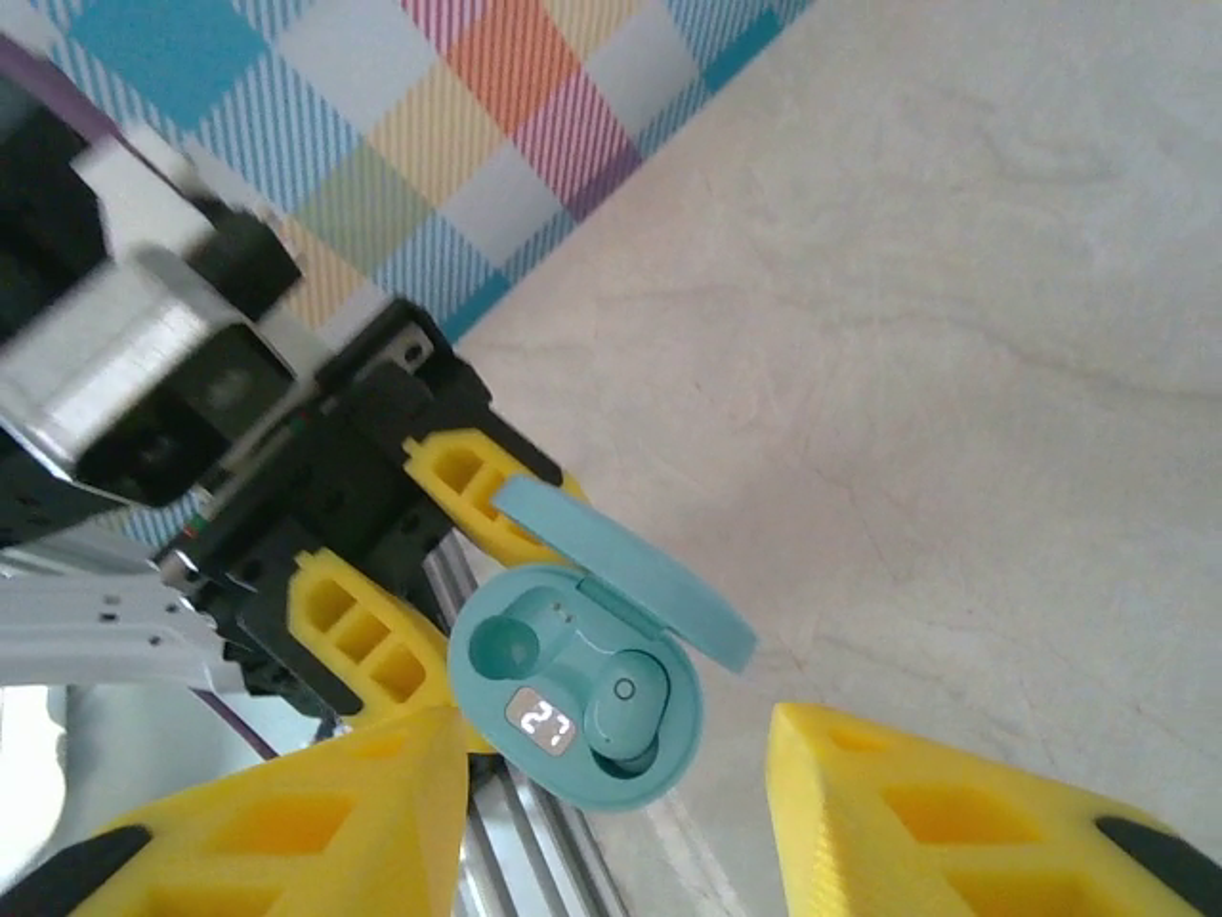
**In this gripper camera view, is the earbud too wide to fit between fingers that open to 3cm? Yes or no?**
No.

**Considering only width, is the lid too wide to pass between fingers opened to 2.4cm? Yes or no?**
No.

